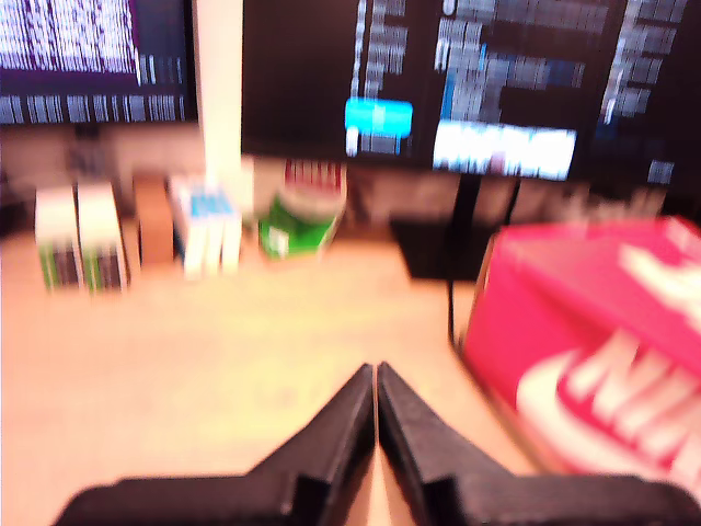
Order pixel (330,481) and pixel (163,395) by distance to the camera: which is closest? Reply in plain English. Going with pixel (330,481).
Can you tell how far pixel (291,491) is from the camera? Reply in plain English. About 0.056 metres.
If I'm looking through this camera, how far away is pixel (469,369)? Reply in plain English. It's about 0.405 metres away.
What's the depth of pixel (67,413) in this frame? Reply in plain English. The depth is 0.320 metres.
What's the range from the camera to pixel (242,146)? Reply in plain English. I'd say 0.489 metres.
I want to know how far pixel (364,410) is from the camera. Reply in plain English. 0.104 metres or so.
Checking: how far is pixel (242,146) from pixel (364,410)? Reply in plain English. About 0.432 metres, straight-line.
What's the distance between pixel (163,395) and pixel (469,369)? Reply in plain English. Roughly 0.232 metres in a straight line.
